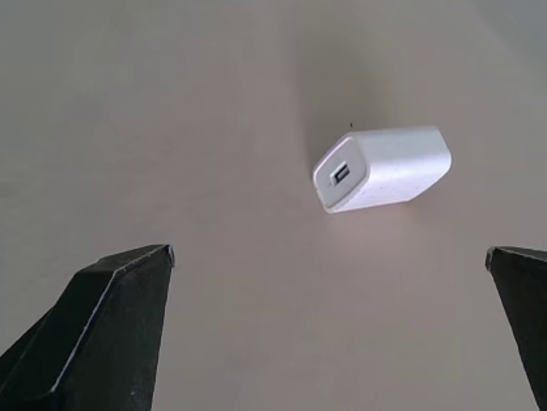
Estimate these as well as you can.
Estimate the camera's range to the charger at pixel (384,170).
Around 206 mm
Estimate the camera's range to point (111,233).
Around 188 mm
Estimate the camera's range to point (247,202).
Around 224 mm
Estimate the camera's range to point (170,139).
Around 220 mm
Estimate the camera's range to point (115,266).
Around 83 mm
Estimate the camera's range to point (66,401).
Around 61 mm
